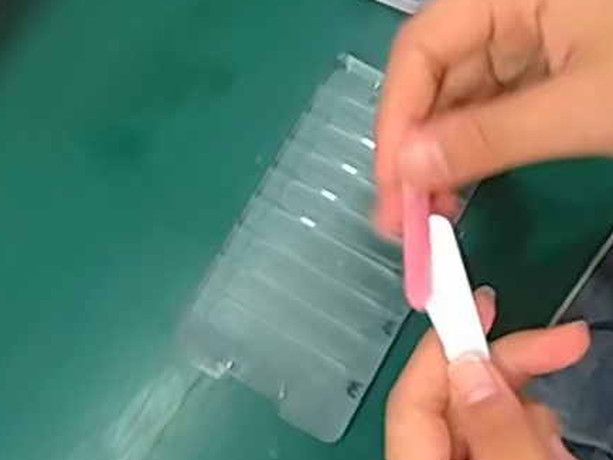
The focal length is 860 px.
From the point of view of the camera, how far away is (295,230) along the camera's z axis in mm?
302

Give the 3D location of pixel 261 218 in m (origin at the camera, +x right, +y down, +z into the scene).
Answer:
(-0.016, -0.004, 0.302)

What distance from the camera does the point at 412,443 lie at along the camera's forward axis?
248 mm

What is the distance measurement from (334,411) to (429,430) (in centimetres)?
4.8

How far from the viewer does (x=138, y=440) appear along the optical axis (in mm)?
302

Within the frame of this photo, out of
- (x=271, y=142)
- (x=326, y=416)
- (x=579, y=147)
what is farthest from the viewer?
(x=271, y=142)

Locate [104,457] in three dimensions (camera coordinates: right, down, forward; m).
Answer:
(-0.069, 0.078, 0.302)

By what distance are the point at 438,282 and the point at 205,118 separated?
11.7cm

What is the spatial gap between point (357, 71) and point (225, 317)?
0.101 metres

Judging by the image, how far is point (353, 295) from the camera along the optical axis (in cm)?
29.8

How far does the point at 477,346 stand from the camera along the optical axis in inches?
10.05

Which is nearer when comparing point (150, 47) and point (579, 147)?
point (579, 147)

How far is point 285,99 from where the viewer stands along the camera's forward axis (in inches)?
12.68

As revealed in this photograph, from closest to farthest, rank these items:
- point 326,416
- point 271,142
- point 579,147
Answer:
point 579,147 < point 326,416 < point 271,142

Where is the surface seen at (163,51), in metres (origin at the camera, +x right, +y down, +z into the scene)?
(-0.053, -0.067, 0.324)

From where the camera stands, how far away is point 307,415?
290 mm

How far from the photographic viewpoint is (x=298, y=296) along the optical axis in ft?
0.975

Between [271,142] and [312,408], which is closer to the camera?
[312,408]

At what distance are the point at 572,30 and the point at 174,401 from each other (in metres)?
0.181

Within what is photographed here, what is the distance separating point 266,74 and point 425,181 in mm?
109

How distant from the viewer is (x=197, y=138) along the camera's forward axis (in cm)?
32.0

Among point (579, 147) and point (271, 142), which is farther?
point (271, 142)
